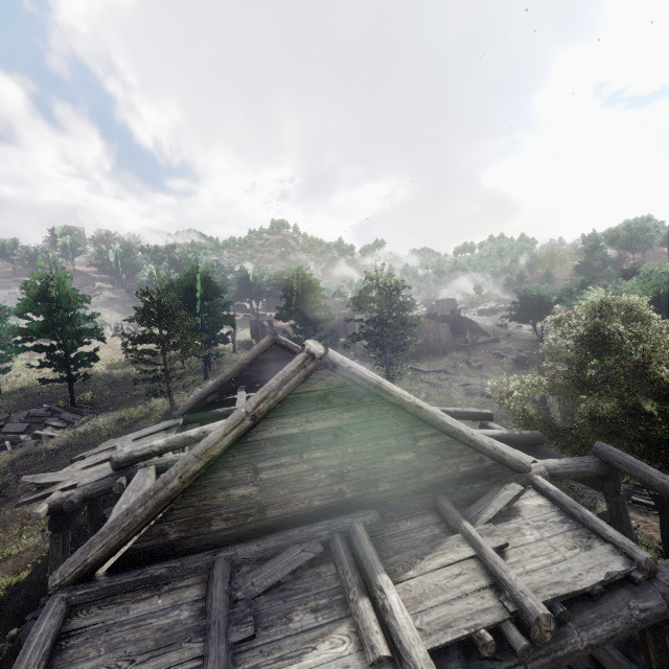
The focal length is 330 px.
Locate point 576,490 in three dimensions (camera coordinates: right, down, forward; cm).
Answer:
(1060, 684, 1465)

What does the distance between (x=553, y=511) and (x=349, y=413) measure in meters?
4.30

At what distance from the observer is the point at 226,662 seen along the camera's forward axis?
4.04 metres

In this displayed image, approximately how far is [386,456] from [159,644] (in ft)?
13.6

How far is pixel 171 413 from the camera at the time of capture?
76.2 feet

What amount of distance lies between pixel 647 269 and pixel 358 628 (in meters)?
32.5

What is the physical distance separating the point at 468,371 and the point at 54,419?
40.3 m

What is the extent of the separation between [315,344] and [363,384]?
1.15 m

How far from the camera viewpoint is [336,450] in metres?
6.05

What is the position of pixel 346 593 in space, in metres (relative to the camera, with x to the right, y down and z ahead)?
(0.17, 3.71, 4.79)

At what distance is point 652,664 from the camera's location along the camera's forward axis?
516 centimetres

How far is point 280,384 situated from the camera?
5652 mm

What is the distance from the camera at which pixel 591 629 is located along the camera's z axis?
4.65 metres

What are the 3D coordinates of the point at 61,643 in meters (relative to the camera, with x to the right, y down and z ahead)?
(-3.57, 4.03, 4.37)

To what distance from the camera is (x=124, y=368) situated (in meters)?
35.2

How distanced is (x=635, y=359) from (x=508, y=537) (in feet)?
23.4

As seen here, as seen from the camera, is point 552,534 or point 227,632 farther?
point 552,534

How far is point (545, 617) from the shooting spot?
14.5 feet

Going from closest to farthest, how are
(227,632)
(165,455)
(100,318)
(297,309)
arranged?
(227,632), (165,455), (297,309), (100,318)

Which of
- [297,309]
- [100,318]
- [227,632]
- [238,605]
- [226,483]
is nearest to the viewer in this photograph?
[227,632]

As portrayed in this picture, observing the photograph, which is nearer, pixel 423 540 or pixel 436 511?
pixel 423 540

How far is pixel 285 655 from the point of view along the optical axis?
414 cm

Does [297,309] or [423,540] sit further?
[297,309]
